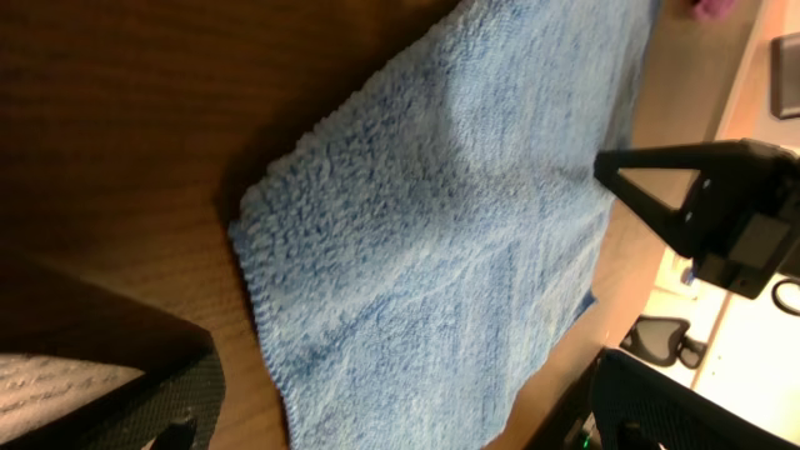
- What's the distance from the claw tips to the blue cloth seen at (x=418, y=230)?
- 5.2 centimeters.
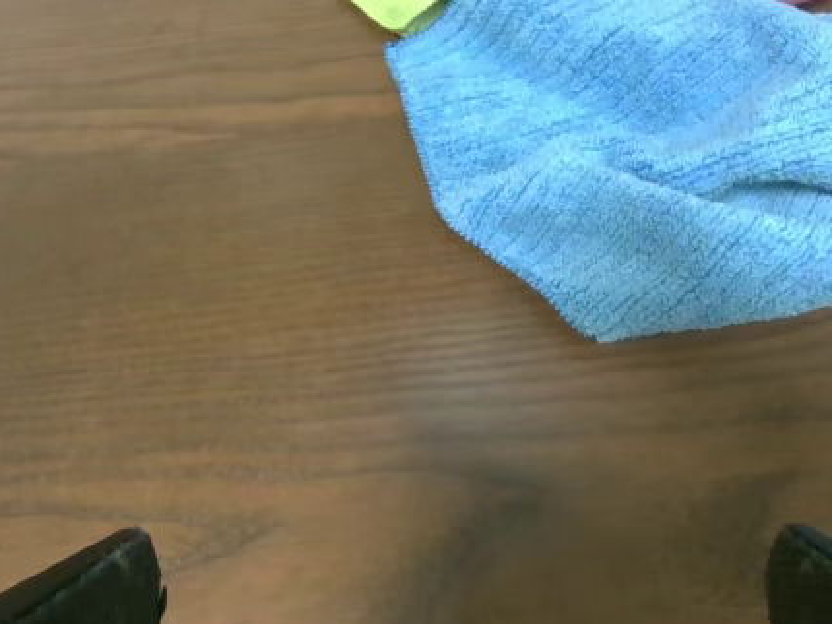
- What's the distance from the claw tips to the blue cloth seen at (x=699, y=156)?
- 17.9 centimeters.
